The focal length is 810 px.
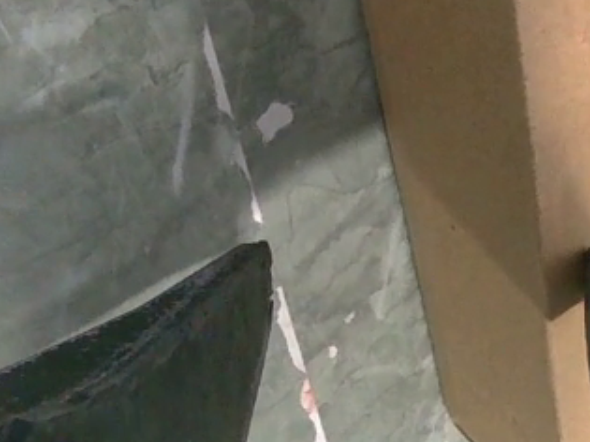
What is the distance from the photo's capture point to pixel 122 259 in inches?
6.15

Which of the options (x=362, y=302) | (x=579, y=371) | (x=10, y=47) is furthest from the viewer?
(x=362, y=302)

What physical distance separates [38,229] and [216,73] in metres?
0.04

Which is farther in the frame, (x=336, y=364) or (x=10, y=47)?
(x=336, y=364)

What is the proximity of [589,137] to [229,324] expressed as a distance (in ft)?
0.21

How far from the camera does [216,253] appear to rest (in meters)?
0.17

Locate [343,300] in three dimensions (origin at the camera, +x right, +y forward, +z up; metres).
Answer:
(0.012, 0.187, -0.018)

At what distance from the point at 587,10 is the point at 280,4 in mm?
58

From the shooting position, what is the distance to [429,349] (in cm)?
20.8

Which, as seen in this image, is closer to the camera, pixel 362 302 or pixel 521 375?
pixel 521 375

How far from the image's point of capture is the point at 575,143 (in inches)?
5.05

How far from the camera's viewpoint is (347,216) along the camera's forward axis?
7.00 inches

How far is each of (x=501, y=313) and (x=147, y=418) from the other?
85mm

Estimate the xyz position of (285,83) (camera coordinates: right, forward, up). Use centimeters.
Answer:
(-0.1, 15.7, 2.6)

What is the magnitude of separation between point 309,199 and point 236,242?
0.057 feet

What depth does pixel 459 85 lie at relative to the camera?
136 mm

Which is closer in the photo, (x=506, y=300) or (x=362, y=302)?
(x=506, y=300)

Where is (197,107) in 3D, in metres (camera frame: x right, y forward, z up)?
(-0.017, 0.151, 0.021)

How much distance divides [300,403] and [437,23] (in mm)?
99

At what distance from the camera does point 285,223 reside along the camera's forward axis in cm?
17.1

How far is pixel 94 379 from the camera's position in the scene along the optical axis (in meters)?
0.09

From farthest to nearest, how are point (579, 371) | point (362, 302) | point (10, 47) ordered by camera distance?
point (362, 302) → point (579, 371) → point (10, 47)

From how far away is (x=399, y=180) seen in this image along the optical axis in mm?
179
